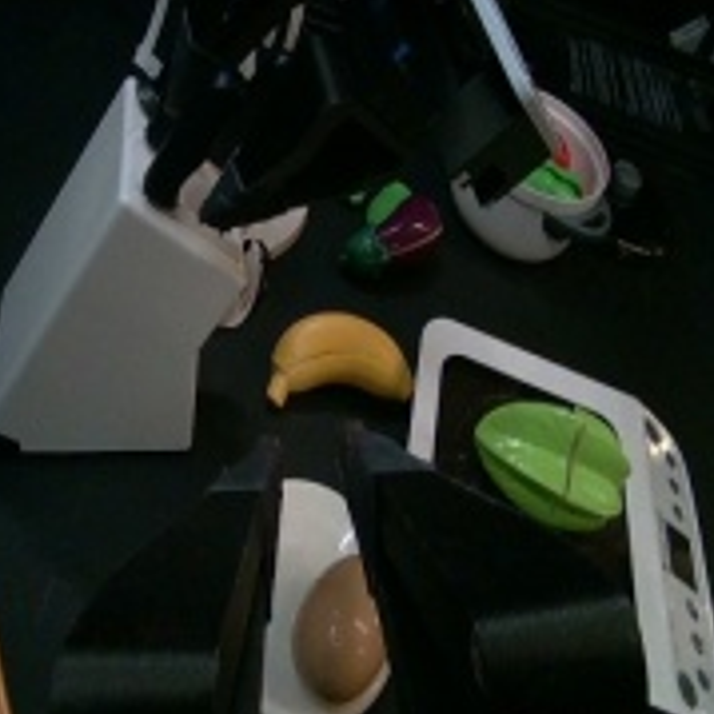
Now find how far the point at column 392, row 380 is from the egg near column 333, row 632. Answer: about 0.138 meters
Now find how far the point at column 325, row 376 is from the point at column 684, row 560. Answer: about 0.216 meters
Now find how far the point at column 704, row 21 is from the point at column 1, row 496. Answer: about 0.637 meters
